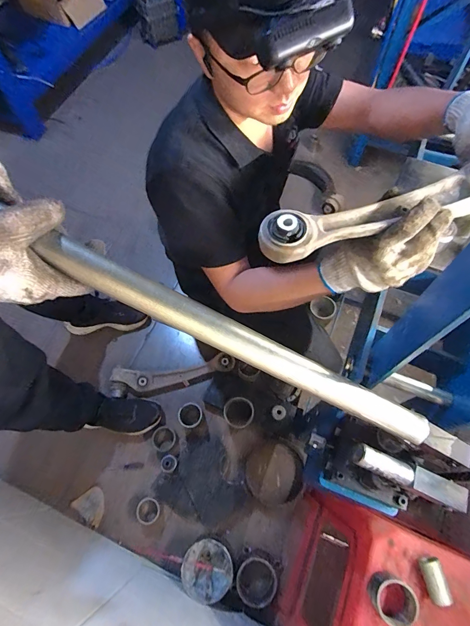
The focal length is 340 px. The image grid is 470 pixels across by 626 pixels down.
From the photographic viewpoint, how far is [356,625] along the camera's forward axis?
0.522m

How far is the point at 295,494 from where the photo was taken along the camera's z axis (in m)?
0.917

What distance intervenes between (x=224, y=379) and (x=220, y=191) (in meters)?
0.633

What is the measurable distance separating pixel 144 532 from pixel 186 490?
0.460 feet

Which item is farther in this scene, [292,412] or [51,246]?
[292,412]

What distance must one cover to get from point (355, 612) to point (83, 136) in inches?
74.00

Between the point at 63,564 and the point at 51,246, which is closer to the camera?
the point at 51,246

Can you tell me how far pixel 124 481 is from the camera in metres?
0.950

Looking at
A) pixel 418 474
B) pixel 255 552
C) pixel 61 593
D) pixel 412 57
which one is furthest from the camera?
pixel 412 57

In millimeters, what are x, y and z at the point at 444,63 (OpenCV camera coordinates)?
(785, -934, 1286)

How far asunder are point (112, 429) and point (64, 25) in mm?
1838

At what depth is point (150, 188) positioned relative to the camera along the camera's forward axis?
62.0 cm

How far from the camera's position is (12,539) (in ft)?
2.290

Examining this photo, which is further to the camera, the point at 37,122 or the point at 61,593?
the point at 37,122

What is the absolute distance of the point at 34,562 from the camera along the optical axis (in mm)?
654

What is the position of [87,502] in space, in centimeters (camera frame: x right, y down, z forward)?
(-39.9, 51.1, 92.9)

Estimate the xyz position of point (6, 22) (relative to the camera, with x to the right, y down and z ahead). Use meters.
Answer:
(-1.027, -1.306, 1.547)

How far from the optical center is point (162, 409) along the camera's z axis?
1025 mm

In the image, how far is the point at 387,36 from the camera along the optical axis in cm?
107.8

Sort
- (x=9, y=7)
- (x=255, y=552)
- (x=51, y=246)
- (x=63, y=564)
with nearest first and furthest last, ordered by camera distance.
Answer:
(x=51, y=246)
(x=63, y=564)
(x=255, y=552)
(x=9, y=7)

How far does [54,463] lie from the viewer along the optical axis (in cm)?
98.5

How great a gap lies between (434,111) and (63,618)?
38.62 inches

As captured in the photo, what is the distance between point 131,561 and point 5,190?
889 mm
